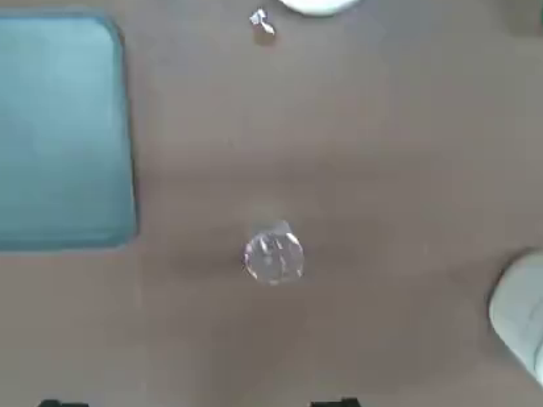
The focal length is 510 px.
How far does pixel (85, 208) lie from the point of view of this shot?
563 millimetres

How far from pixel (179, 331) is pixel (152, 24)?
353 millimetres

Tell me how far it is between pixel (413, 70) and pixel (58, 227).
425 millimetres

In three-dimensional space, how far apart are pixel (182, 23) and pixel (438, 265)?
399 millimetres

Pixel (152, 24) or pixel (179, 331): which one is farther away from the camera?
pixel (179, 331)

